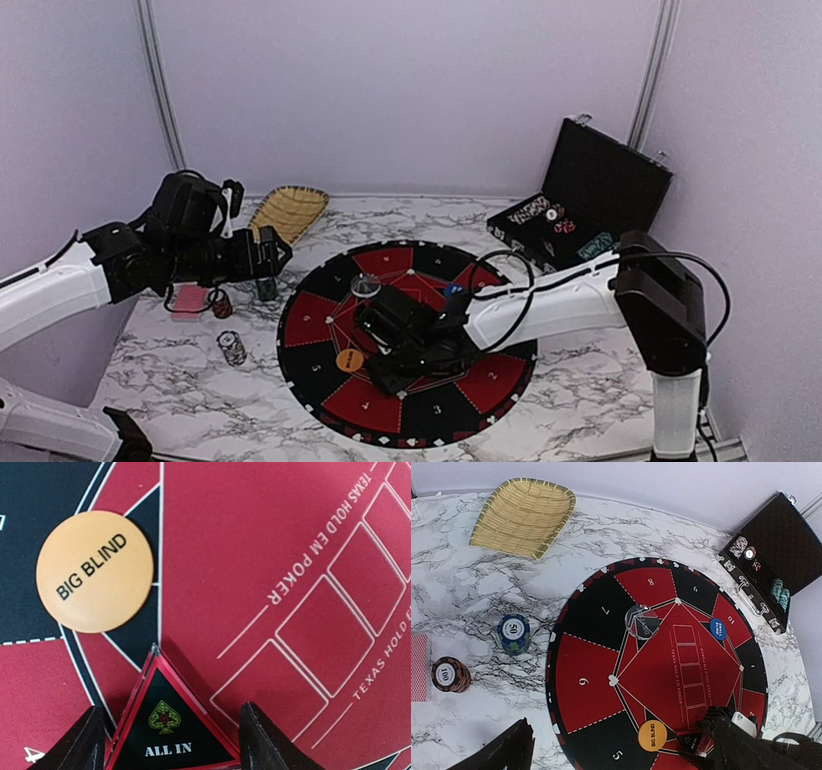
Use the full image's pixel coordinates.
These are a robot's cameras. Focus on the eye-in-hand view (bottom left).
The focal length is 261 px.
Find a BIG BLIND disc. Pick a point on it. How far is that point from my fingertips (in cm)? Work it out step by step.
Where the fingertips would meet: at (172, 719), depth ≈ 9.4 cm
BIG BLIND disc: at (96, 572), depth ≈ 9.8 cm
Forward = object depth - fingertip depth = 9.8 - 9.4 = 0.4 cm
Right of the fingertips ≈ -2.9 cm
Down from the fingertips ≈ -5.8 cm
Straight-line distance = √(forward² + right² + down²) = √(0.4² + (-2.9)² + (-5.8)²) = 6.5 cm
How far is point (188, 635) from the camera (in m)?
0.099
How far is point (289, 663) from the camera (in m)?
0.097
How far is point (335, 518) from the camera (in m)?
0.102
